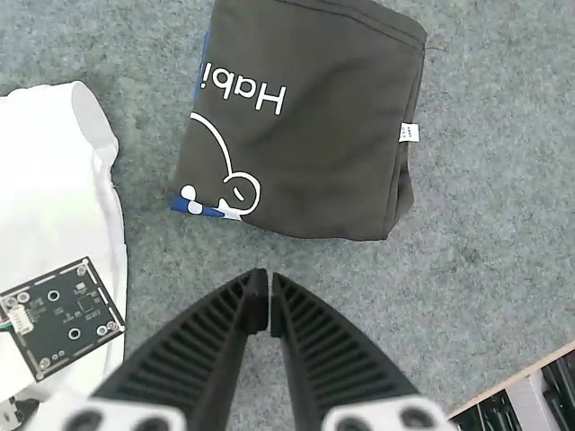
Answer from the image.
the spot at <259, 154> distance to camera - 264 millimetres
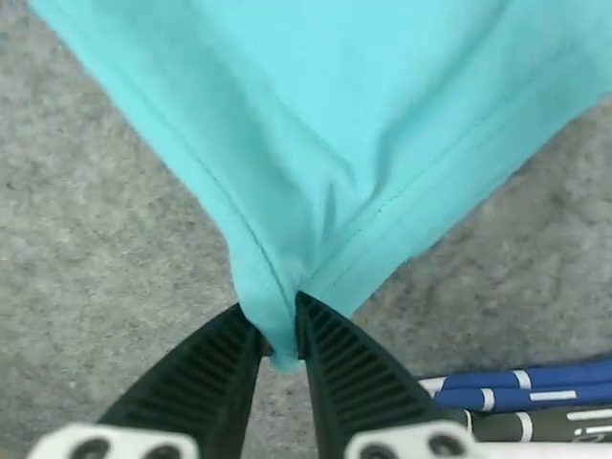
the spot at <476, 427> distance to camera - 170 millimetres
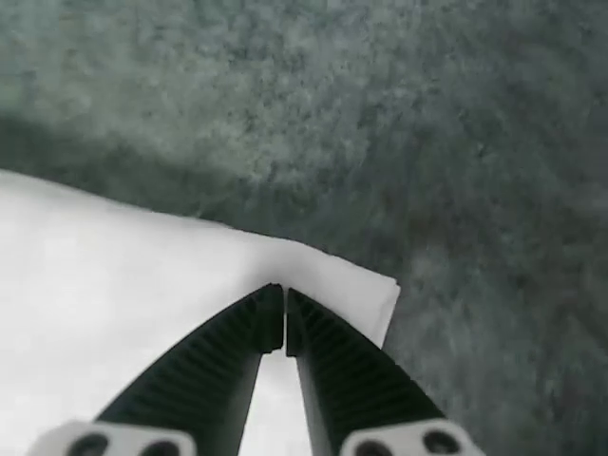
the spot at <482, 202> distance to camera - 139 millimetres
